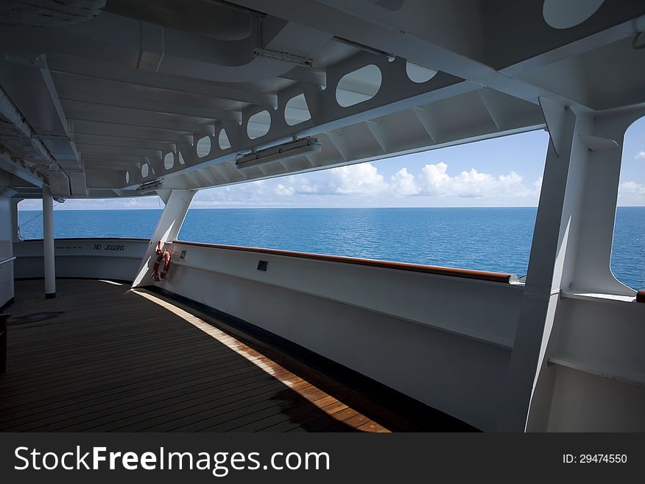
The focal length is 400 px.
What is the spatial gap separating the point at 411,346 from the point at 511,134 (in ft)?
6.01

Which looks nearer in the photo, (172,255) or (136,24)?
(136,24)

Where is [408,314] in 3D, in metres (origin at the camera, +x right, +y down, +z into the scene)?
(0.70, 0.59, 3.27)

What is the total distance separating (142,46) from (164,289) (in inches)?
262

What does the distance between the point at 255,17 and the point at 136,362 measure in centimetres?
346

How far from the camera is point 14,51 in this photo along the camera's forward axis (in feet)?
6.61

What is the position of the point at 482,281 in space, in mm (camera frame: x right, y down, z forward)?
(1107, 270, 2767)

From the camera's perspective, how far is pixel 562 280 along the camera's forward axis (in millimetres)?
2449

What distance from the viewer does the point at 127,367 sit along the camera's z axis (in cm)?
393

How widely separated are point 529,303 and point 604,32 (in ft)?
4.87

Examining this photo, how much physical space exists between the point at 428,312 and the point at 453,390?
0.59 m

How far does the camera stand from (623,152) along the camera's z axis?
239 centimetres

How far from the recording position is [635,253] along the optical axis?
20452 mm

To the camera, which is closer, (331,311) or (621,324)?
(621,324)

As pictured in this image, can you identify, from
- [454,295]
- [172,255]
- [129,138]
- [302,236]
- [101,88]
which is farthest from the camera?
[302,236]

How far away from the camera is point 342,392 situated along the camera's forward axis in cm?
334

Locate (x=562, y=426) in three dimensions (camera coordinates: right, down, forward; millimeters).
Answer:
(1463, 1128, 2443)

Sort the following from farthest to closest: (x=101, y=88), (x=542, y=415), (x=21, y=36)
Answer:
1. (x=101, y=88)
2. (x=542, y=415)
3. (x=21, y=36)

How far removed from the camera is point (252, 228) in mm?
69626

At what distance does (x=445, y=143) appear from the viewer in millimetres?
3447

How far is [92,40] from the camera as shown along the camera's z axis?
7.04 feet

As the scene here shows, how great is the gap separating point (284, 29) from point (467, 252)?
4421 cm

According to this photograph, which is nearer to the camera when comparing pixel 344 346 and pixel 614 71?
pixel 614 71
